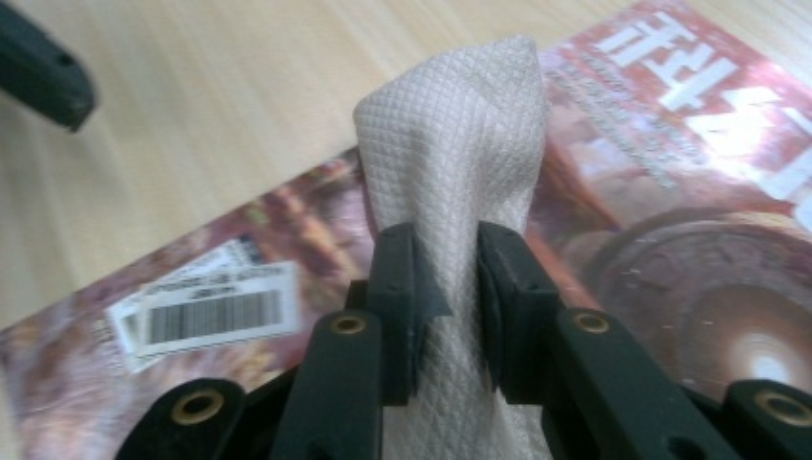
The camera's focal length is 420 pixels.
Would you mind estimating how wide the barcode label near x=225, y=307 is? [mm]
18 millimetres
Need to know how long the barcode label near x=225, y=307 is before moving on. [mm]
39 millimetres
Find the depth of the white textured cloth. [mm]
88 millimetres
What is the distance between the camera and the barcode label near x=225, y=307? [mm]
107 millimetres
